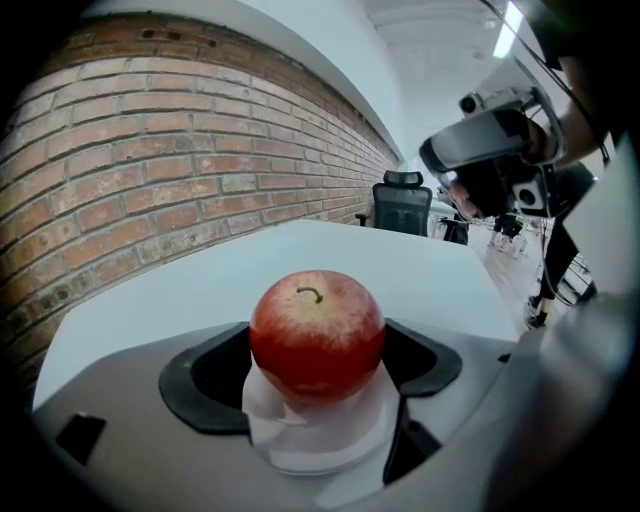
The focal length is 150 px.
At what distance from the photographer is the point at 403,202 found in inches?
43.86

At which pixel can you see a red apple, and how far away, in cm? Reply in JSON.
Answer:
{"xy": [316, 335], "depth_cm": 6.8}

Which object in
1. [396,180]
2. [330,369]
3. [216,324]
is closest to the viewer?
[330,369]

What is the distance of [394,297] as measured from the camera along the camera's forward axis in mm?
180

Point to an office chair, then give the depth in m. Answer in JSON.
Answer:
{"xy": [403, 199], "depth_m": 1.112}

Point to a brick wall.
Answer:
(150, 169)

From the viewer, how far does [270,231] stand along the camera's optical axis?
0.461 metres

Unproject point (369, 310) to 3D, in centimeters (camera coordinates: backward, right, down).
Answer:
(-8.3, 2.9, 3.4)

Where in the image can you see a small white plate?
(321, 439)

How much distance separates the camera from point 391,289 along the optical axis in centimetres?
19.4

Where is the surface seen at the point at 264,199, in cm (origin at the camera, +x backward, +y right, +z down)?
(-45.9, -18.2, -17.6)

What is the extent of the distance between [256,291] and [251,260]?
0.346 ft

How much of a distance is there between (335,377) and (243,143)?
529 mm

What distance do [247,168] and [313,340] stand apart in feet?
1.575

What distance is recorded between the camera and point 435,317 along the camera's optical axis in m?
0.142

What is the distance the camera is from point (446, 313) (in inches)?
5.65

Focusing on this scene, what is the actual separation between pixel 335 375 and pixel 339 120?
102.4cm

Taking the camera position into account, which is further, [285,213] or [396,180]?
[396,180]

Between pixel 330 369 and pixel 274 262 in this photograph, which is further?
pixel 274 262

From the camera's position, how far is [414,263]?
0.254 m

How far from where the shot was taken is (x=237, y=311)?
164mm
